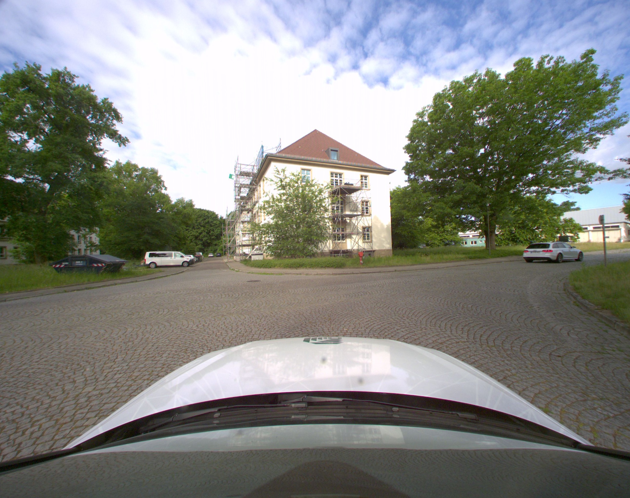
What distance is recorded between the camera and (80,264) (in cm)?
1531

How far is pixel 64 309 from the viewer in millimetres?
6801

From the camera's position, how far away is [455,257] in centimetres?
2035

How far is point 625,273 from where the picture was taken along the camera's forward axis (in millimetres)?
7944

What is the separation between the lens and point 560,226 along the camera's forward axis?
132ft

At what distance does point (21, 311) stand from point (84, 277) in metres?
9.70

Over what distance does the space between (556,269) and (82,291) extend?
76.4 feet

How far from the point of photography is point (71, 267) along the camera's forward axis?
50.1ft

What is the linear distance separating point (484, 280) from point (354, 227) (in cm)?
2171

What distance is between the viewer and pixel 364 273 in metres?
14.0

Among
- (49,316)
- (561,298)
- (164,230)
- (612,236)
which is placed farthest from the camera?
(612,236)

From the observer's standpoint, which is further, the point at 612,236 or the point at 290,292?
the point at 612,236

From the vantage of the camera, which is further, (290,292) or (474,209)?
(474,209)

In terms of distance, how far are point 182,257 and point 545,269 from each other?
109ft

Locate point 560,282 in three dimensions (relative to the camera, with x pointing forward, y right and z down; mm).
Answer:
(8962, 9168, 1320)

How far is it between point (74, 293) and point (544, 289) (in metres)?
18.1

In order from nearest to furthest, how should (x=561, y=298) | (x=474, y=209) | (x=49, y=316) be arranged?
(x=49, y=316)
(x=561, y=298)
(x=474, y=209)

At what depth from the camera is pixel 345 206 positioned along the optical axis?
3065cm

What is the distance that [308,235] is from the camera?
20651 millimetres

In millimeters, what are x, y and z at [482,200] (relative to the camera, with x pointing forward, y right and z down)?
(23473, 16274, -4679)

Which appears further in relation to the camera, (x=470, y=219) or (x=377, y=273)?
(x=470, y=219)

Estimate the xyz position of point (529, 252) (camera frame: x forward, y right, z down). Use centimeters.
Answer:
(1613, 1435, 34)

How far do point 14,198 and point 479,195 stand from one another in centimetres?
4818
